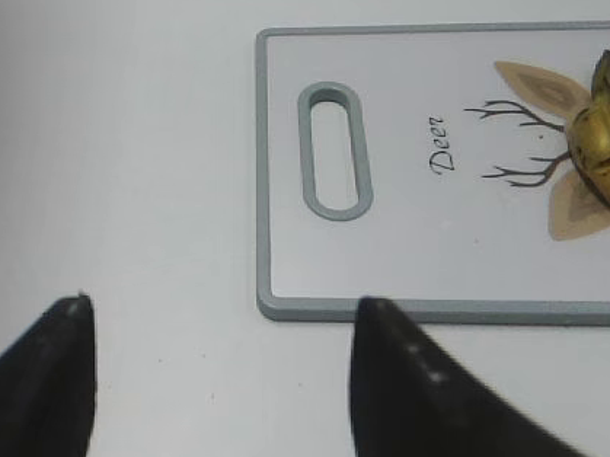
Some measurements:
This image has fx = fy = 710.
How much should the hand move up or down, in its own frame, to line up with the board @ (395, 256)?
down 114 millimeters
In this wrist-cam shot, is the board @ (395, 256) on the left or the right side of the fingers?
right
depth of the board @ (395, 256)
about 391 millimeters
